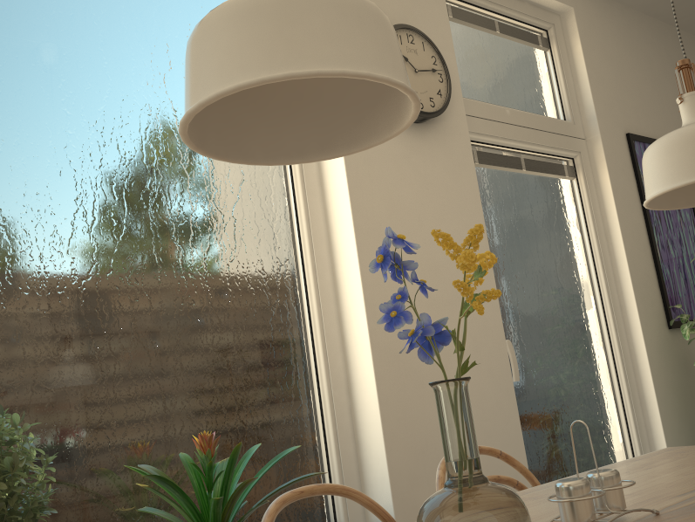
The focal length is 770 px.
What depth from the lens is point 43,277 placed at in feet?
6.75

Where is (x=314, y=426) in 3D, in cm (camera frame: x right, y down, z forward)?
(-10, 53, 248)

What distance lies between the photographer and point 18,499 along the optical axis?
1671mm

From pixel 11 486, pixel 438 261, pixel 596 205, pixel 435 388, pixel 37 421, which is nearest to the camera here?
pixel 435 388

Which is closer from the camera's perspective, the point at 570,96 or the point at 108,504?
the point at 108,504

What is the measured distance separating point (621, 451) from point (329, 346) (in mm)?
1631

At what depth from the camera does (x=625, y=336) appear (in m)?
3.57

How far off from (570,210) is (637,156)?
1.85ft

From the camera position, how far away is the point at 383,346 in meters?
2.51

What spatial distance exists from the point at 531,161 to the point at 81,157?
80.5 inches

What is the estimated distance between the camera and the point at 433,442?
255 centimetres

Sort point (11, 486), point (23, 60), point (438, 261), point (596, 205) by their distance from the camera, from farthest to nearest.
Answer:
point (596, 205), point (438, 261), point (23, 60), point (11, 486)

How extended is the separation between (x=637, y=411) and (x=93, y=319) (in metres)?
2.49

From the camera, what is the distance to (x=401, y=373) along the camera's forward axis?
2.53 meters

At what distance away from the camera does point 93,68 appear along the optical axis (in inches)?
90.1

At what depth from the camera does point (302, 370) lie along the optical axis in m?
2.50

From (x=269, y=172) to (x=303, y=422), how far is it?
83 centimetres

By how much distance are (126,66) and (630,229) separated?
2.45 m

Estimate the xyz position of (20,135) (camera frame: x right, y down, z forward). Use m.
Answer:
(-0.88, -0.34, 2.11)

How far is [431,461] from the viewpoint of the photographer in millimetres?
2522

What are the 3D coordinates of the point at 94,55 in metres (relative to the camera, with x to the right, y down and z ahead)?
(-0.74, -0.61, 2.30)

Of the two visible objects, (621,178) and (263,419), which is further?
(621,178)

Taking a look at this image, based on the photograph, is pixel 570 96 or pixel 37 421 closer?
pixel 37 421
